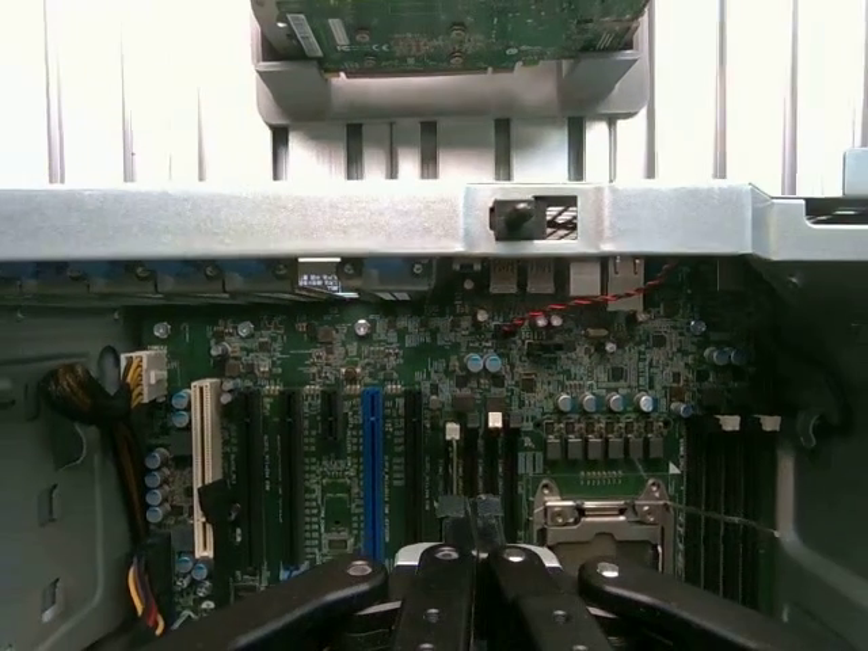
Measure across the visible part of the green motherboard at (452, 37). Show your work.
Real span ≈ 14.9 cm
Edges: (290, 37), (631, 37)
Apparent span = 631 - 290 = 341 px
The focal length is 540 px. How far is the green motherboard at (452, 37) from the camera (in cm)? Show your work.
Depth = focal length * real span / apparent span = 540 * 14.9 / 341 = 23.6 cm
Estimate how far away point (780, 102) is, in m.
0.290
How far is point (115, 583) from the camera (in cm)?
25.3
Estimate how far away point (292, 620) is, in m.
0.079
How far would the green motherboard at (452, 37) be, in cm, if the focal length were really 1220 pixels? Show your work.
Depth = focal length * real span / apparent span = 1220 * 14.9 / 341 = 53.3 cm
